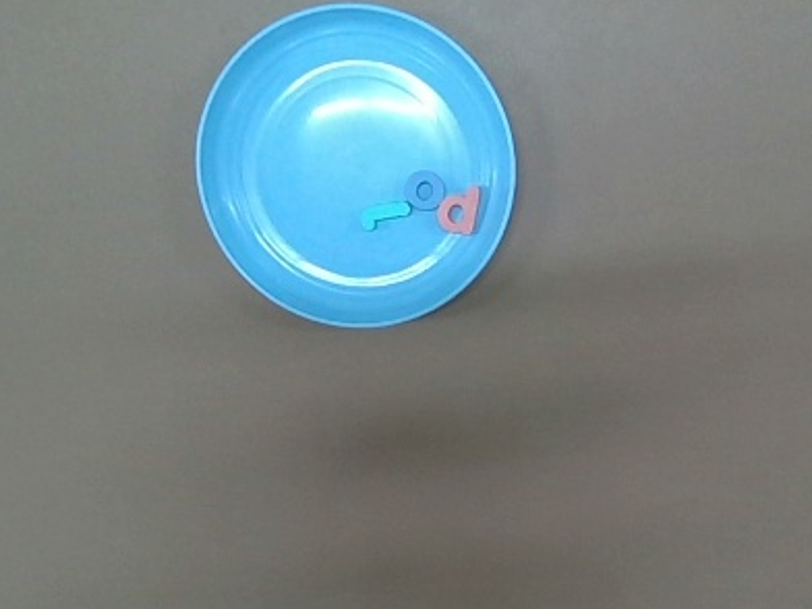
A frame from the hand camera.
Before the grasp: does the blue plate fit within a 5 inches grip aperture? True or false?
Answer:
False
